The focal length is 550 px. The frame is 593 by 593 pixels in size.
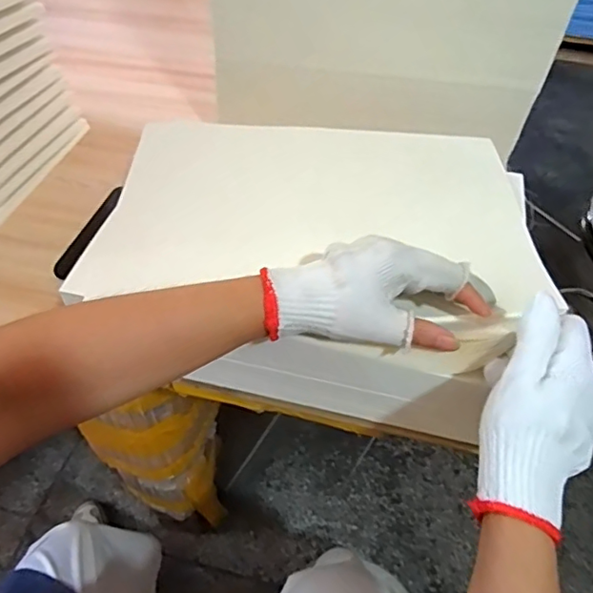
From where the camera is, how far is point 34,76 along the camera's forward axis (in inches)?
25.21

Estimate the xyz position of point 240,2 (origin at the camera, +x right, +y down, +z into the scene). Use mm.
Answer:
(-58, -305, 569)

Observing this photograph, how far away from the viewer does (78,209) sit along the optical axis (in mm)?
648

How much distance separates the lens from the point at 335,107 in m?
0.647

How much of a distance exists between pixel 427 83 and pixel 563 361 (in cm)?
39.1

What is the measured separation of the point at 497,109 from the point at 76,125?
1.722 feet

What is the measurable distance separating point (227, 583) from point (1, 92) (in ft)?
3.220

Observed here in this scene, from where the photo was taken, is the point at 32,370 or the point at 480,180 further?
the point at 480,180

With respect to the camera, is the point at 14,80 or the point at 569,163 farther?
the point at 569,163

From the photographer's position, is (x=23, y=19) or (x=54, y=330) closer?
(x=54, y=330)

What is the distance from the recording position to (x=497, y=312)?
0.414m

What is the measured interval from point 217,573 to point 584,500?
2.573 ft

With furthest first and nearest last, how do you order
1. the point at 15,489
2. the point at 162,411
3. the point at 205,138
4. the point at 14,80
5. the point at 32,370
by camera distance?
the point at 15,489 → the point at 162,411 → the point at 14,80 → the point at 205,138 → the point at 32,370

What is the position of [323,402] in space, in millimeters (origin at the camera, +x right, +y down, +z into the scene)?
(24, 93, 481)

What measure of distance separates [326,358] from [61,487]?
1032mm

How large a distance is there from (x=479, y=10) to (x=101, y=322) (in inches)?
19.01

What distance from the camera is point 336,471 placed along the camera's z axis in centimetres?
125.4

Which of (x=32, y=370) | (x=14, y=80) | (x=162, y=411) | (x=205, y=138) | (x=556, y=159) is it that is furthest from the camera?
(x=556, y=159)

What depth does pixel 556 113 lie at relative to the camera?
198.8 centimetres

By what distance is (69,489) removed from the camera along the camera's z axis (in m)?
1.218

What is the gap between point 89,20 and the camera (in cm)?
96.3

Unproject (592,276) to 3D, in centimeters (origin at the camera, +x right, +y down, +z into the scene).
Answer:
(85.9, -6.0, 159.4)

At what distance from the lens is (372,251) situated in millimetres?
384
